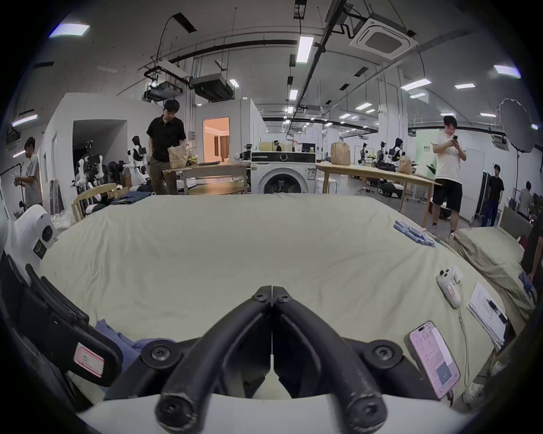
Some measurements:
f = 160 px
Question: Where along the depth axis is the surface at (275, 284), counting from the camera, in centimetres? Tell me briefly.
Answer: 31.0cm or so.

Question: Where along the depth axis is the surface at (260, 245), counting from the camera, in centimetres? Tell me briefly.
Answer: 44.9cm or so.

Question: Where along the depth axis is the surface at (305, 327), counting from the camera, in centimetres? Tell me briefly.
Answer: 6.1cm or so.

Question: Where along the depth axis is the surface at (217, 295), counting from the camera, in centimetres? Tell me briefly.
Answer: 27.5cm or so.

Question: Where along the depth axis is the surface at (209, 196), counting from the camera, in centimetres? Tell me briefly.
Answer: 98.5cm or so.

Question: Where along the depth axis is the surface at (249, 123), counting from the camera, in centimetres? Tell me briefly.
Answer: 544.4cm or so.

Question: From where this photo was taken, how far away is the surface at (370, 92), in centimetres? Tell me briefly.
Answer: Roughly 459.0cm from the viewpoint.

